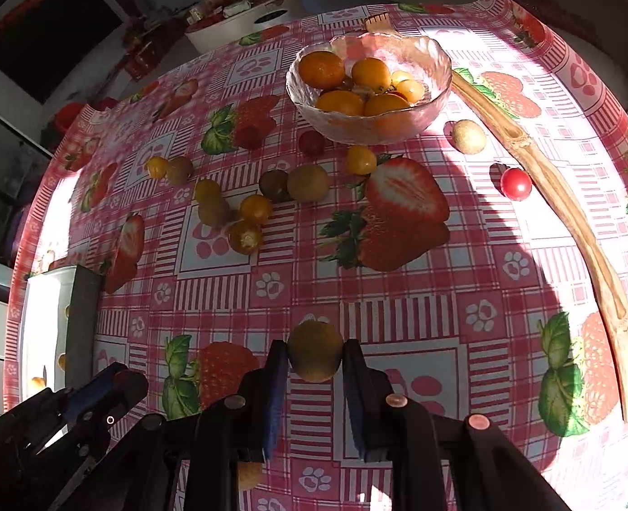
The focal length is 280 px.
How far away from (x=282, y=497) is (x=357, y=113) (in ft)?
0.840

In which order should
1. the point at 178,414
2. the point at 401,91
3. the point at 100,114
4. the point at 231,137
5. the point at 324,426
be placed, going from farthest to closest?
the point at 100,114, the point at 231,137, the point at 401,91, the point at 178,414, the point at 324,426

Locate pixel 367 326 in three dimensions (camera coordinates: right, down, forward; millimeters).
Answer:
(30, 39, 149)

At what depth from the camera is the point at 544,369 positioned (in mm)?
108

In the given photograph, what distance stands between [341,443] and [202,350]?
109 millimetres

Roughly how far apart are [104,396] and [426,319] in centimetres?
18.8

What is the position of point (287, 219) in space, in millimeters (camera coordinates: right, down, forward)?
(-18, -24, 189)

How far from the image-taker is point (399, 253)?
159 mm

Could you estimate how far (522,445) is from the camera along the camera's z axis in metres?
0.096

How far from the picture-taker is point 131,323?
7.84 inches

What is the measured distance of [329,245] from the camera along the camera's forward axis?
6.81 inches

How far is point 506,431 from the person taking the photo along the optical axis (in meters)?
0.103

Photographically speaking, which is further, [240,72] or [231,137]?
[240,72]

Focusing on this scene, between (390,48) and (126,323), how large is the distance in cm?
33.4

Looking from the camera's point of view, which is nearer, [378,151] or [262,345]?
[262,345]

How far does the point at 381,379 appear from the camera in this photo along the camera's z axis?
0.083 meters

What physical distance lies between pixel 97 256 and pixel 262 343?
242mm

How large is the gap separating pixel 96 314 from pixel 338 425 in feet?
0.846

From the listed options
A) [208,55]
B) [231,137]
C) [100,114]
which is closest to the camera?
[231,137]

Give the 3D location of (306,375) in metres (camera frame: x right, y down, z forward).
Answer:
(-0.003, 0.050, 0.108)

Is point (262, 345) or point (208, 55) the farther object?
point (208, 55)

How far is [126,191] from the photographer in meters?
0.272

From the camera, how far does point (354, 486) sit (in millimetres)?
115
